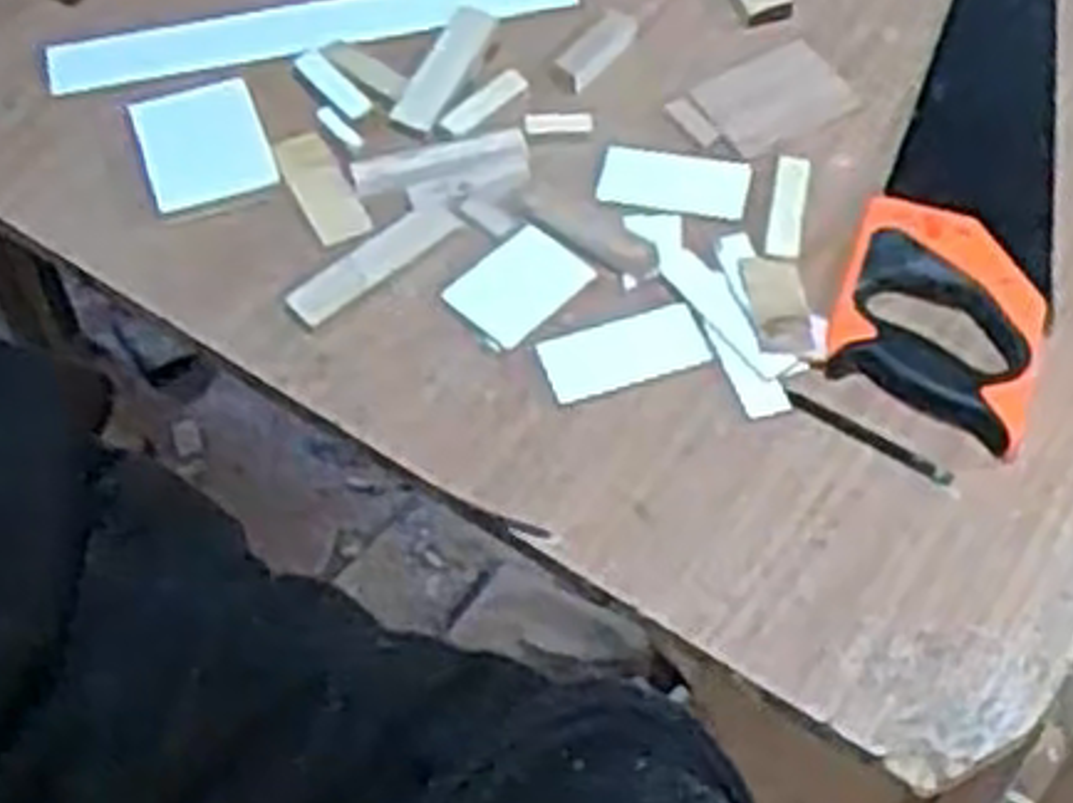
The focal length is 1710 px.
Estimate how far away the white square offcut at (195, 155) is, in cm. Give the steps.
Opposite edges: (142, 165), (264, 129)
Physical span ~ 7.9 cm
Span in the image = sqrt((264 - 142)**2 + (165 - 129)**2) = 127 px
Depth = focal length * physical span / span in the image = 1710 * 7.9 / 127 = 106.4 cm
